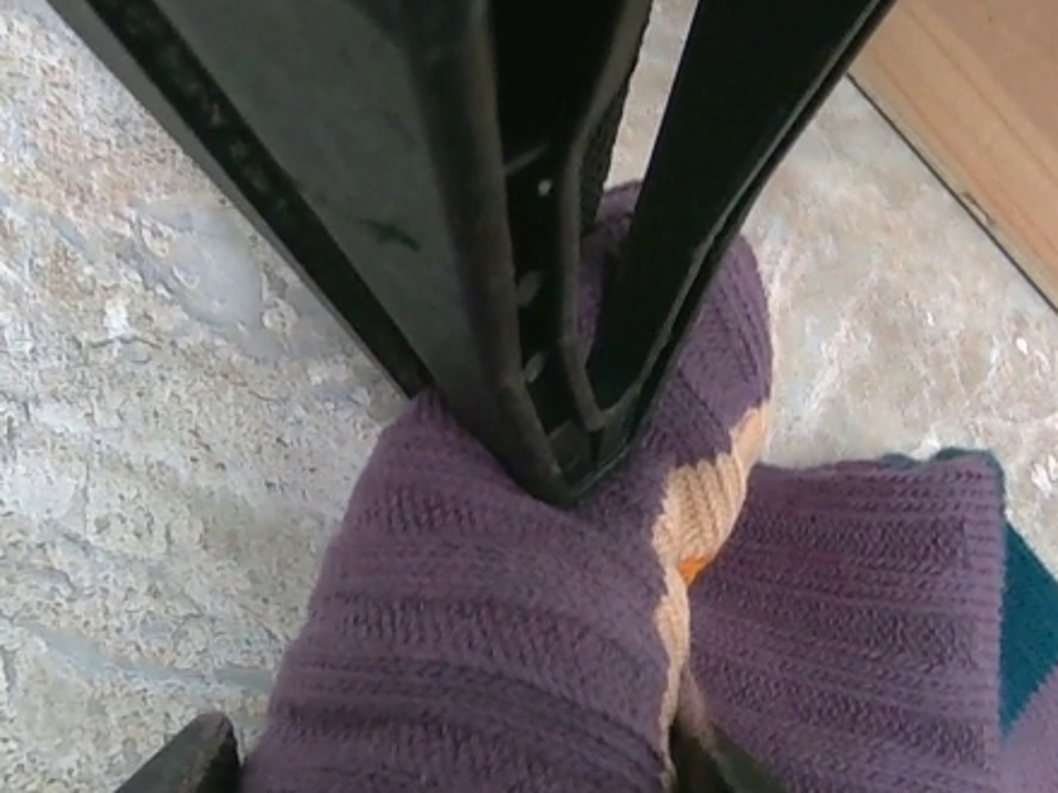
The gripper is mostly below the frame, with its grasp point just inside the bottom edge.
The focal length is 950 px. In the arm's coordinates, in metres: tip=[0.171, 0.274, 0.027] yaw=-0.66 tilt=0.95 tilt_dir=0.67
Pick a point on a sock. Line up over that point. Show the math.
Sock: at (455, 791)
Going straight down, the gripper lands at: (450, 763)
Gap right in the image ≈ -0.006 m
Gap up in the image ≈ -0.004 m
Image right, in the arm's axes = (cos(yaw), sin(yaw)) = (cos(-0.66), sin(-0.66)) = (0.790, -0.613)
Image up, in the arm's axes = (-sin(yaw), cos(yaw)) = (0.613, 0.790)
Move = gap right × image right + gap up × image up = -0.006 × (0.790, -0.613) + (-0.004) × (0.613, 0.790) = (-0.007, 0.001) m
Goal = tip + move = (0.171, 0.274) + (-0.007, 0.001) = (0.164, 0.275) m
Length of the move = √((-0.007)² + 0.001²) = 0.007 m
Lined up before moving (within 0.02 m)? 0.007 < 0.02, so yes
